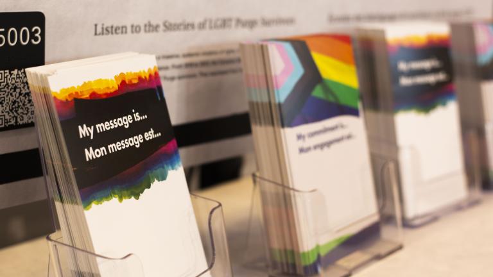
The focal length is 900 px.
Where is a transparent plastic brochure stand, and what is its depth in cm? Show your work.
Location: (437, 181)
Opposite edges: (373, 161), (479, 180)
Size in the image = sqrt((479 - 373)^2 + (180 - 161)^2) = 108 px
Real size: about 12.0 cm
Depth = focal length * real size / size in the image = 900 * 12.0 / 108 = 100.0 cm
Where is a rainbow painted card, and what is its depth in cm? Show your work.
Location: (318, 144)
Opposite edges: (301, 36), (336, 260)
Size in the image = sqrt((336 - 301)^2 + (260 - 36)^2) = 227 px
Real size: about 22.0 cm
Depth = focal length * real size / size in the image = 900 * 22.0 / 227 = 87.2 cm
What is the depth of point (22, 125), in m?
0.800
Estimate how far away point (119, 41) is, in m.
0.853
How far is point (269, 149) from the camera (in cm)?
84.4
